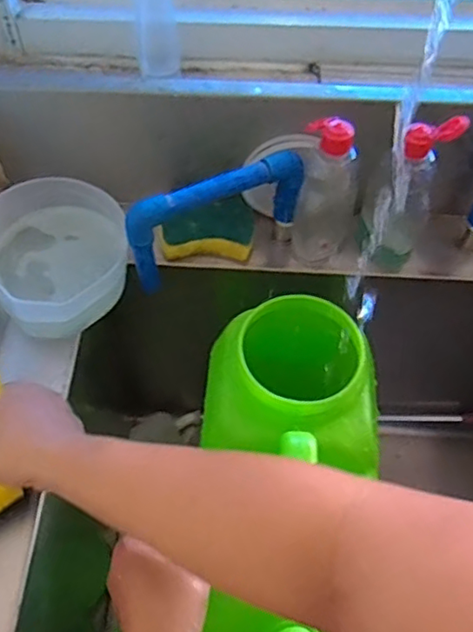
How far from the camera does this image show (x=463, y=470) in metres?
0.902

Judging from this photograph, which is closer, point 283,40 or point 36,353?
point 36,353

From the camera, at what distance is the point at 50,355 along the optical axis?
57.2 centimetres

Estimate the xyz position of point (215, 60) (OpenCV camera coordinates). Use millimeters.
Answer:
(-23, -272, 636)

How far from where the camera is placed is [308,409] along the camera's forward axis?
1.670 ft

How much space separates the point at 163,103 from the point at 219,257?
16.6 cm

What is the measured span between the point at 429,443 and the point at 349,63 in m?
0.569

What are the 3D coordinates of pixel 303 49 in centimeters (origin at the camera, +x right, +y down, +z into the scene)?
(7.1, -28.5, 64.3)

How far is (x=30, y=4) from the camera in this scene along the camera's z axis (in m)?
0.610

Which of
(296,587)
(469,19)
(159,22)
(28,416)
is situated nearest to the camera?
(296,587)

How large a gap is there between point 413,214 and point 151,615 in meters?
0.433

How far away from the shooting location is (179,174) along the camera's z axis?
64.2 cm

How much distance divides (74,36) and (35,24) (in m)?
0.041

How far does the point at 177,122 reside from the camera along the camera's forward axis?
23.04 inches

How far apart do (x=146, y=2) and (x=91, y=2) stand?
3.92 inches

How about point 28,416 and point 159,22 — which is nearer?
point 28,416

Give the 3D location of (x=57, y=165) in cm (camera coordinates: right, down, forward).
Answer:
(-19.3, -16.2, 63.7)

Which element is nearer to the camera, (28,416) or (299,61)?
(28,416)

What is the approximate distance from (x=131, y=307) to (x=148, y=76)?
34.9 centimetres

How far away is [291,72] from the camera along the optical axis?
2.048 feet

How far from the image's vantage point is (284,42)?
25.34 inches

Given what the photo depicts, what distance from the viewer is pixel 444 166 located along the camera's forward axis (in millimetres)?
636

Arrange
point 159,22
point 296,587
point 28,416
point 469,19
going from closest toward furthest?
point 296,587 < point 28,416 < point 159,22 < point 469,19
